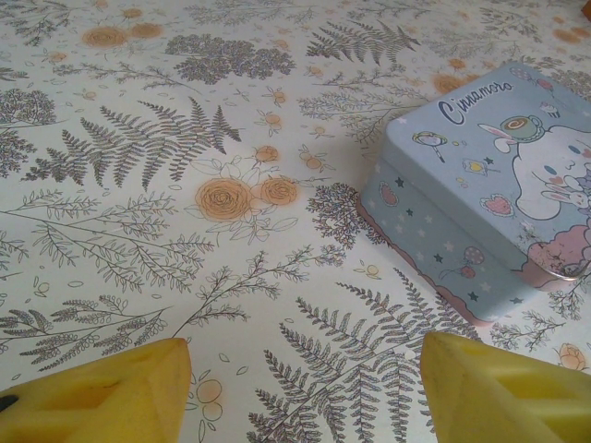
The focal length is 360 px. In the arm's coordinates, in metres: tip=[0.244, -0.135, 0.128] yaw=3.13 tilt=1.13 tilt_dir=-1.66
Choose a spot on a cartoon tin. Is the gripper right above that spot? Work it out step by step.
Cartoon tin: at (480, 175)
Where the gripper would land: (270, 426)
Error right in the image ≈ 0.109 m
Error up in the image ≈ 0.114 m
Image right, in the arm's axes = (cos(yaw), sin(yaw)) = (cos(3.13), sin(3.13)) = (-1.000, 0.012)
Image up, in the arm's axes = (-sin(yaw), cos(yaw)) = (-0.012, -1.000)
Move = error right × image right + error up × image up = 0.109 × (-1.000, 0.012) + 0.114 × (-0.012, -1.000) = (-0.110, -0.113) m
Goal = tip + move = (0.244, -0.135) + (-0.110, -0.113) = (0.134, -0.248) m
Distance to move = √((-0.110)² + (-0.113)²) = 0.158 m
Lined up (within 0.02 m)? 0.158 ≥ 0.02, so no
